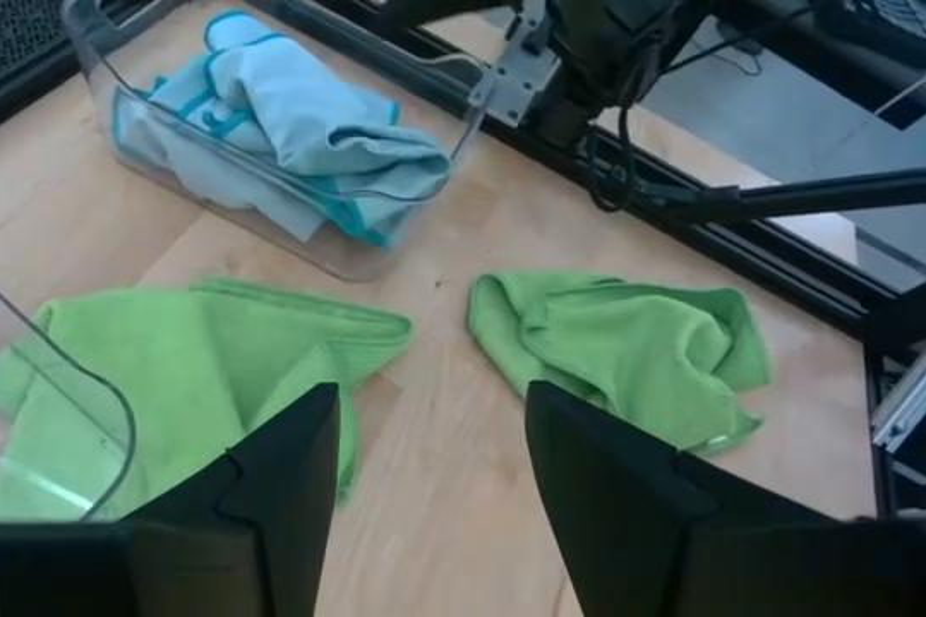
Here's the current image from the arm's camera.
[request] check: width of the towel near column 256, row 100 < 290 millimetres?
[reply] yep
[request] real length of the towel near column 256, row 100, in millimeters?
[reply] 198 millimetres
